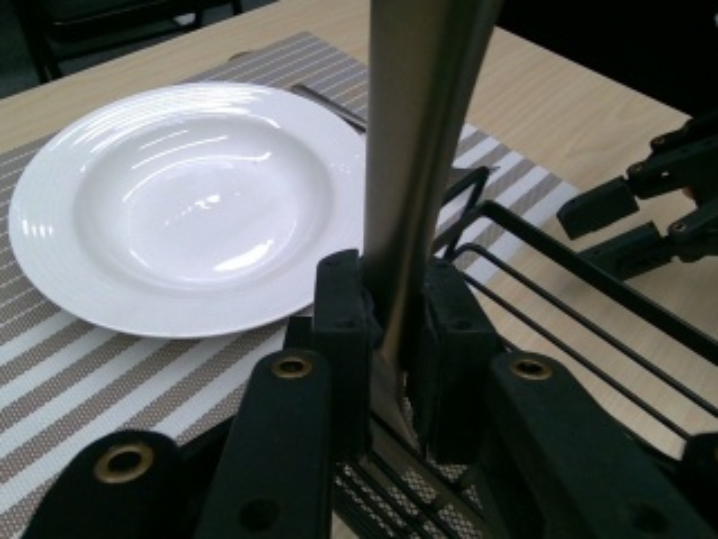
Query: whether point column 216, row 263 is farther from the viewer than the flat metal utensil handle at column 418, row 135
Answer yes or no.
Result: yes
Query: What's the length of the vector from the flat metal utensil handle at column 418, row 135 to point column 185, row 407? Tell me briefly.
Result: 217 mm or so.
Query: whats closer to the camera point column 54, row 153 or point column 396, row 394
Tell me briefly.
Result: Point column 396, row 394.
